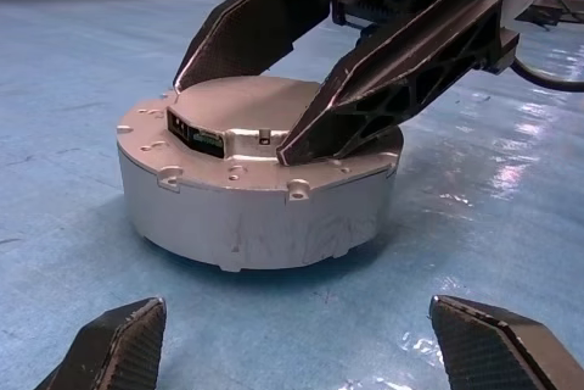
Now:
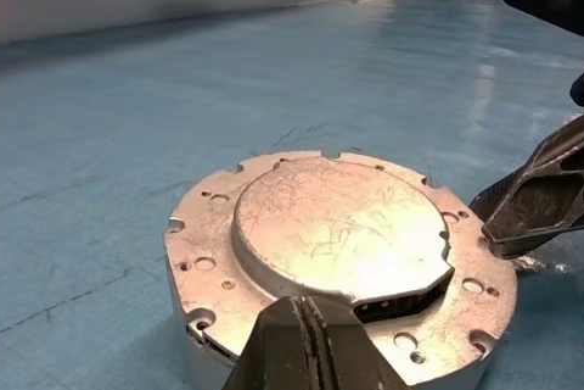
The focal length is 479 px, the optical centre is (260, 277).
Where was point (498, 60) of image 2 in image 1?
hidden
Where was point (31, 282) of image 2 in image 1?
out of view
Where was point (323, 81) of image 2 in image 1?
hidden
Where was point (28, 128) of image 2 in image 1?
out of view
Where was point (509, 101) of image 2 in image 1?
hidden
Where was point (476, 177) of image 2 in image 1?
hidden
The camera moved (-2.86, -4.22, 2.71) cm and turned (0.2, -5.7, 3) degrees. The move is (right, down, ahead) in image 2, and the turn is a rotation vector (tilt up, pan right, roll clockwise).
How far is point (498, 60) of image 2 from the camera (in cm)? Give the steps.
Same point in image 1: hidden, so can't triangulate
Depth by eye: about 43.8 cm
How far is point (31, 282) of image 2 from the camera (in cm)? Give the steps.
Same point in image 1: out of view, so can't triangulate
Depth by eye: about 16.9 cm
